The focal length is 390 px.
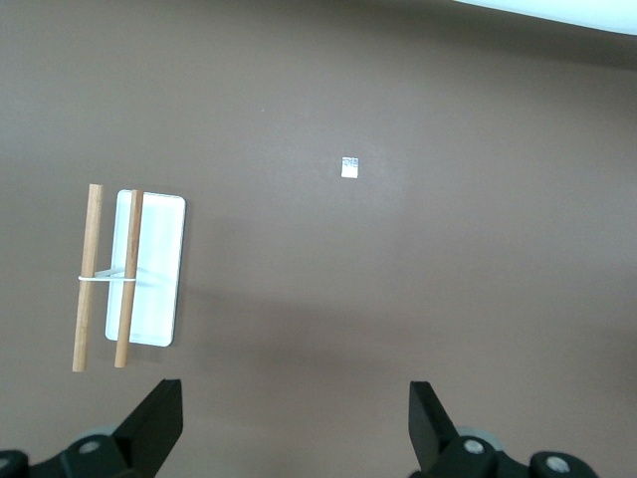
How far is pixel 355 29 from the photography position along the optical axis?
592mm

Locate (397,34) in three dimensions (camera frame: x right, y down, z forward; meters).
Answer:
(0.117, -0.323, 0.592)

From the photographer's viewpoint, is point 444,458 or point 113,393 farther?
point 113,393

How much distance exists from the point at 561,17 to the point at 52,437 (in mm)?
1043

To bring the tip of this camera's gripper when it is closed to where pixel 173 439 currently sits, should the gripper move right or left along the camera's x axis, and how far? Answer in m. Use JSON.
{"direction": "left", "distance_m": 0.044}

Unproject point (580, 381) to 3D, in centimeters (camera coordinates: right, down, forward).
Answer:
(42.0, 22.5, 62.0)

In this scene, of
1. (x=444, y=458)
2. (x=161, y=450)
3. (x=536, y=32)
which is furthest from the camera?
(x=536, y=32)

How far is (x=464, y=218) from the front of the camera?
607mm

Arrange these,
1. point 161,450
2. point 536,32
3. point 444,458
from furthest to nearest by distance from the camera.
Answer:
point 536,32 > point 161,450 > point 444,458

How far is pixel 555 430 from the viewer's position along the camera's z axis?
2.048ft

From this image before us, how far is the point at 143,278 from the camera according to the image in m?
0.609

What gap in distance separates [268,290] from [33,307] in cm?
38.3

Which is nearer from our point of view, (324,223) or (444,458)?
(444,458)

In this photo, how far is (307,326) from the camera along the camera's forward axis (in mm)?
618

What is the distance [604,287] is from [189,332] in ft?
2.198

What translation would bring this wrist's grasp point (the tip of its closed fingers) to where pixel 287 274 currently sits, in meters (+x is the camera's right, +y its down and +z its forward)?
(-0.044, -0.013, 0.449)

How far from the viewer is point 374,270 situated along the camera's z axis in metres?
0.613

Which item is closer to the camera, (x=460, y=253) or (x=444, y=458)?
(x=444, y=458)

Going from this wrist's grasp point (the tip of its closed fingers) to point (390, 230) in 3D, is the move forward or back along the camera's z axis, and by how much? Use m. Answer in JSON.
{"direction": "forward", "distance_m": 0.445}

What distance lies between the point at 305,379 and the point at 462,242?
33.4 cm

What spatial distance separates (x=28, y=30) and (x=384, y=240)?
64.3 centimetres

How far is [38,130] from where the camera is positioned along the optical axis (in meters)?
0.604

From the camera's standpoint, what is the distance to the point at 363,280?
61.4cm

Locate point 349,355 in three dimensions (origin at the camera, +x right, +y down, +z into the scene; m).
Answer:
(0.045, 0.179, 0.620)

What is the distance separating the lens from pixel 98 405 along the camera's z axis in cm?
62.7

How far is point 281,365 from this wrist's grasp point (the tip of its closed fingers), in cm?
48.0

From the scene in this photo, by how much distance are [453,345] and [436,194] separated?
9.54 inches
